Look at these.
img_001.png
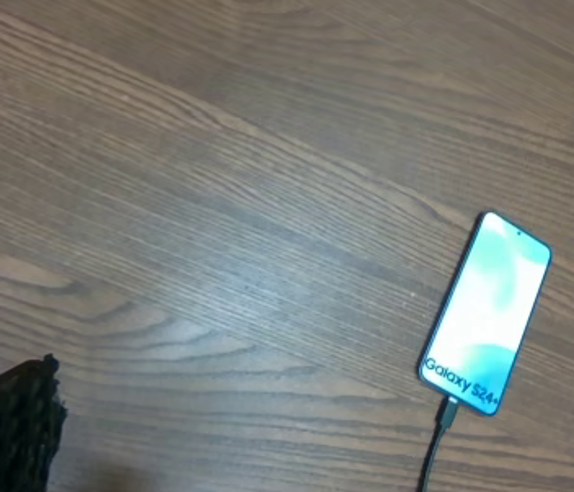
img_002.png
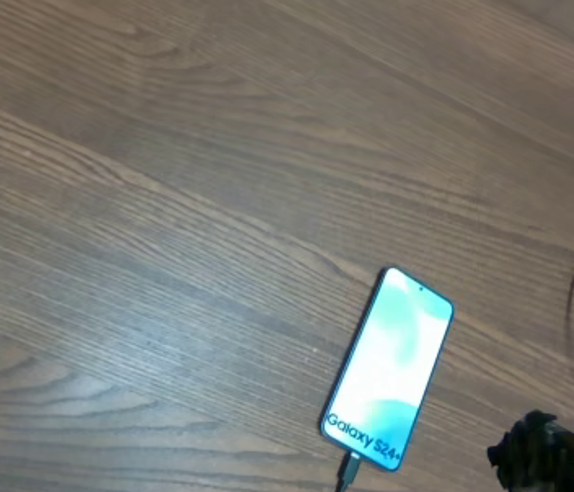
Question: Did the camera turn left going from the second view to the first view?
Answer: Yes.

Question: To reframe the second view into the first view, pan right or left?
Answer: Left.

